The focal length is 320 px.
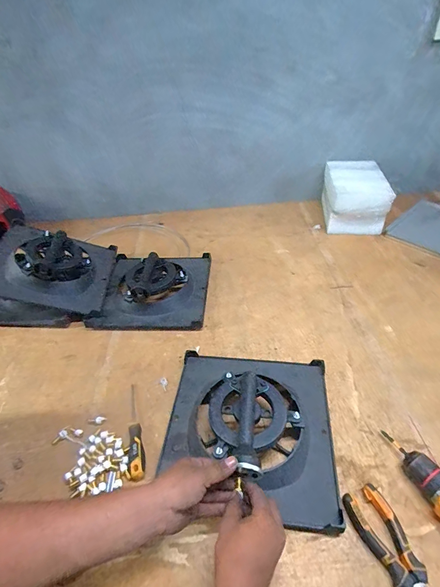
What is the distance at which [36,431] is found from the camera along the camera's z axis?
0.625m

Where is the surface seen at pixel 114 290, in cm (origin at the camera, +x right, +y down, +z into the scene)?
(-28.8, -0.9, 88.6)

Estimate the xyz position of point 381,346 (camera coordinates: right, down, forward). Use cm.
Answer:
(36.7, 12.0, 73.4)

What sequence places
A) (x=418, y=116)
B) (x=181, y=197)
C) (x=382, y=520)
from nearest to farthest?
(x=382, y=520) → (x=418, y=116) → (x=181, y=197)

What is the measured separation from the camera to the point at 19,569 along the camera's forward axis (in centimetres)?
32.1

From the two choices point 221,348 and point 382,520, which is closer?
point 382,520

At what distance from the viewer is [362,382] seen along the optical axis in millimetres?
671

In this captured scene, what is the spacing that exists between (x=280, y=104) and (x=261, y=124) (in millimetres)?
83

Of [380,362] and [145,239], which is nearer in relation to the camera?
[380,362]

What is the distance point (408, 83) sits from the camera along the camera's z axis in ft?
3.341

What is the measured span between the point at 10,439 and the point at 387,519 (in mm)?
664

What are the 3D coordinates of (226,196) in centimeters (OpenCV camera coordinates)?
(2.6, -39.5, 131.2)

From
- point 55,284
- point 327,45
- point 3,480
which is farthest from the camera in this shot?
point 327,45

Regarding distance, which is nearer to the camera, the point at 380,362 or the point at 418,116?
the point at 380,362

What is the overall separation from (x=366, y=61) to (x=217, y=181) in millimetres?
602

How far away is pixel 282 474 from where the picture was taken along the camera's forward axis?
53.2 cm

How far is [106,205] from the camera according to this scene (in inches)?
57.67

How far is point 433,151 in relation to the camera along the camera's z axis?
112.3 centimetres

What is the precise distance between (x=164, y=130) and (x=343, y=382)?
1.003 metres

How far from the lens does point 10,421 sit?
0.645 meters

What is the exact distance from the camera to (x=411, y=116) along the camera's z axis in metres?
1.074

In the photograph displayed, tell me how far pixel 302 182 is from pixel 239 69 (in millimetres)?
443

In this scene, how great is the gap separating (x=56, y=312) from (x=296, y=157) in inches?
37.78
